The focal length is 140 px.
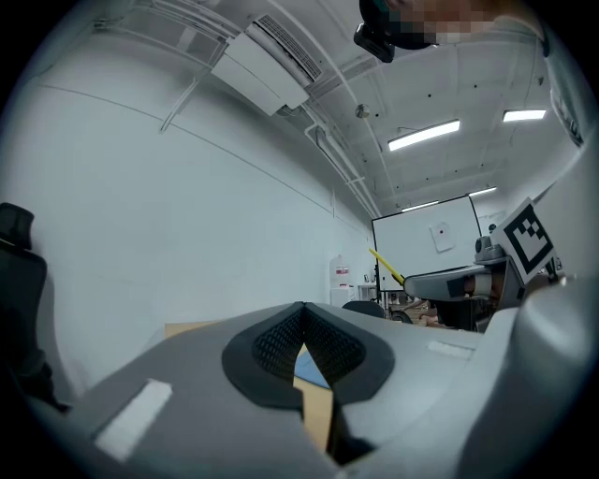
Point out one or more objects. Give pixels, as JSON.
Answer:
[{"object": "knife", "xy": [386, 265]}]

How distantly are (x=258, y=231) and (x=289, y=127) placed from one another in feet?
5.834

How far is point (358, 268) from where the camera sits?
301.0cm

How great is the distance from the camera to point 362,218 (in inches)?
157.11

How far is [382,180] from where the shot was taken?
138.63 inches

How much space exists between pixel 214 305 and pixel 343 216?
103.23 inches

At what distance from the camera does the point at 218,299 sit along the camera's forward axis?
0.832 metres

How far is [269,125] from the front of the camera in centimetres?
149.5

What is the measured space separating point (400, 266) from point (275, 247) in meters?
1.291

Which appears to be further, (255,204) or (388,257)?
(388,257)

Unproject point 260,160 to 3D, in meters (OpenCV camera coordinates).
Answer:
(-0.409, -0.792, 1.314)

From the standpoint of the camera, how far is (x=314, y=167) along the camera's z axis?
2211mm

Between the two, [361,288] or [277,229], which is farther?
[361,288]

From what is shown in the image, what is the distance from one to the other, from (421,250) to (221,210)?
6.010 ft

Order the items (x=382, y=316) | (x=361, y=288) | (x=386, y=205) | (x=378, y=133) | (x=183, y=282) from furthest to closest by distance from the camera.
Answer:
(x=386, y=205) → (x=361, y=288) → (x=378, y=133) → (x=382, y=316) → (x=183, y=282)

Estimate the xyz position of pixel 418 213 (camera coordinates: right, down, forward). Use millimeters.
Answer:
(1233, -249, 1211)

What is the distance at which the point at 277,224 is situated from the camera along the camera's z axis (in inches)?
54.15

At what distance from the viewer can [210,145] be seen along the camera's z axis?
907mm
